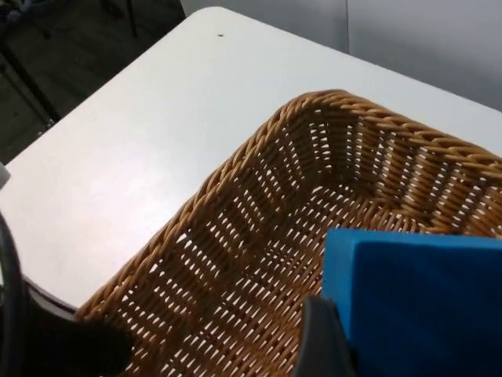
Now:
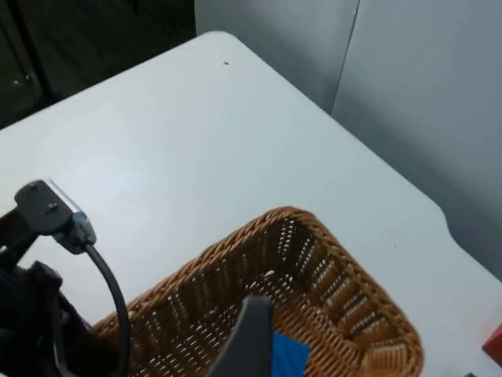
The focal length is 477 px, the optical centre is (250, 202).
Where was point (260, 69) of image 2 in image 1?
[256, 30]
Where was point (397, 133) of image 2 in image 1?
[428, 51]
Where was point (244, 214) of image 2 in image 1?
hidden
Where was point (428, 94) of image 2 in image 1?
out of view
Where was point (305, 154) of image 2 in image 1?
hidden
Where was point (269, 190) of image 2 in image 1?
hidden
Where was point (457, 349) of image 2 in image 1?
out of view
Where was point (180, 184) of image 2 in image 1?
[197, 173]
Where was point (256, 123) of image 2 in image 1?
[265, 87]
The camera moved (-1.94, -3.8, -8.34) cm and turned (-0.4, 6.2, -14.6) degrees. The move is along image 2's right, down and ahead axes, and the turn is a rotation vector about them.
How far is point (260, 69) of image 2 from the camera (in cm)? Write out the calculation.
Same point in image 1: (256, 30)
Lens distortion: small
Corrected for the turn = (256, 30) rotated by (0.4, -6.2, 14.6) degrees = (249, 27)
Disparity in y = 27 - 69 = -42 px
Pixels from centre = 27 - 202 = -175 px
Depth = (focal length × move down - pixels from centre × move ahead) / disparity = (477 × (-3.8) - (-175) × (-8.34)) / (-42) = (-1812.6 - 1459.5) / (-42) = -3272.1 / (-42) = 77.9 cm
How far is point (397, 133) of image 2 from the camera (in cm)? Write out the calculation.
Same point in image 1: (428, 51)
Lens distortion: small
Corrected for the turn = (428, 51) rotated by (0.4, -6.2, 14.6) degrees = (403, 95)
Disparity in y = 95 - 133 = -38 px
Pixels from centre = 95 - 202 = -107 px
Depth = (focal length × move down - pixels from centre × move ahead) / disparity = (477 × (-3.8) - (-107) × (-8.34)) / (-38) = (-1812.6 - 892.38) / (-38) = -2704.98 / (-38) = 71.2 cm
